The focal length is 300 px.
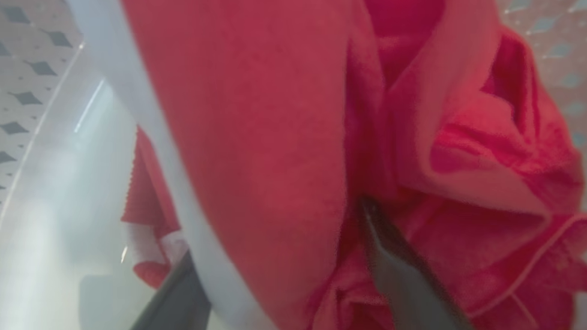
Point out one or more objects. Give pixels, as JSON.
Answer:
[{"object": "red clothing", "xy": [256, 107]}]

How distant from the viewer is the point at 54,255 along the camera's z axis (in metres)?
0.133

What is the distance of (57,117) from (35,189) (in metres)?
0.032

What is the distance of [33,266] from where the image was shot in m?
0.130

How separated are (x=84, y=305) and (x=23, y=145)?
0.266ft

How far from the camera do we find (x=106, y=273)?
0.457ft

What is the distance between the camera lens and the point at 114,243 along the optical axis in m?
0.138

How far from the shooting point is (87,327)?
0.140 meters

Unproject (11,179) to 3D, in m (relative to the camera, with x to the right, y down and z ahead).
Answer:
(-0.106, 0.006, 0.108)

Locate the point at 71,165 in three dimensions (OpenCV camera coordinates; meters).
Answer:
(-0.095, 0.000, 0.125)

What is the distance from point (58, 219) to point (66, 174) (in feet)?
0.072

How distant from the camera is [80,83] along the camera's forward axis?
0.369ft

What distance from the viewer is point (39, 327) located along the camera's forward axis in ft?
0.448

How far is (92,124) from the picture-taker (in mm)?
124
